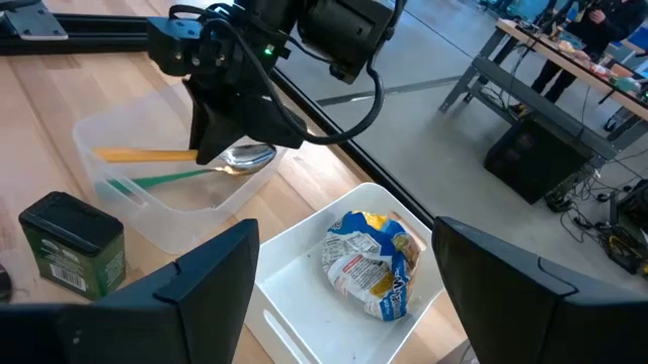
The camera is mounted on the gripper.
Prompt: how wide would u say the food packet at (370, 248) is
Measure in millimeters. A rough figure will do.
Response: 88 millimeters

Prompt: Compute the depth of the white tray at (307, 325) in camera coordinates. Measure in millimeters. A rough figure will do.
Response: 323 millimeters

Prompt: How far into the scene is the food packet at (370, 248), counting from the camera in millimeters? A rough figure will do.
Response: 306 millimeters

